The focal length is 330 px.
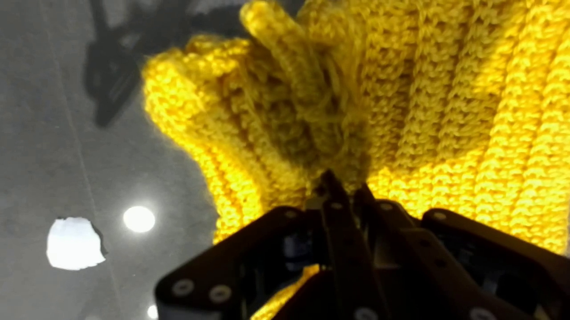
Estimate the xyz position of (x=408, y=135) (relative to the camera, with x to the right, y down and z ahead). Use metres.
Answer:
(0.060, -0.012, 0.161)

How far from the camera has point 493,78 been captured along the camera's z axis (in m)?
0.15

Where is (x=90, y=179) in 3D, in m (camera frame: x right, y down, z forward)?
(-0.114, 0.011, 0.191)

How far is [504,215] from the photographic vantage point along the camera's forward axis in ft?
0.57

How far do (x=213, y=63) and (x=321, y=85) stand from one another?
48 millimetres

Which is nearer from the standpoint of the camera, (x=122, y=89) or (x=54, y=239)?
(x=122, y=89)

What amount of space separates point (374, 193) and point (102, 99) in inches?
5.95

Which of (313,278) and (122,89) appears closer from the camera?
(313,278)

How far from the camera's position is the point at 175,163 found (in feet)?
0.62

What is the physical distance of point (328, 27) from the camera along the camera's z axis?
137 mm

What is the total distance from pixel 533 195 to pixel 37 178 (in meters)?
0.27

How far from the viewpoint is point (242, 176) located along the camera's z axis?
16.1 cm

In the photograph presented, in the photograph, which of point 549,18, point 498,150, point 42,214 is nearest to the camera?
point 549,18

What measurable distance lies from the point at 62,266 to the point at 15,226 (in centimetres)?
3.8

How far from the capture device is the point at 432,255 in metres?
0.09

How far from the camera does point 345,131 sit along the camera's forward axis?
149 mm

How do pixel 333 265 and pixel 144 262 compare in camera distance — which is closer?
pixel 333 265

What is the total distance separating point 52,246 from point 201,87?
0.516 feet

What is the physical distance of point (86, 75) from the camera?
0.546 ft

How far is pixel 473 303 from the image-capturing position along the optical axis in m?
0.07

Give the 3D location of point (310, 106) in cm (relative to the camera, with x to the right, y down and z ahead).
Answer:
(1.1, -2.4, 14.4)

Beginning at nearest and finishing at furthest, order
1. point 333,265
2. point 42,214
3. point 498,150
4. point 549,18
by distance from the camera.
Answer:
point 333,265
point 549,18
point 498,150
point 42,214

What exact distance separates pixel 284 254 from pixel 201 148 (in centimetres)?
6.8
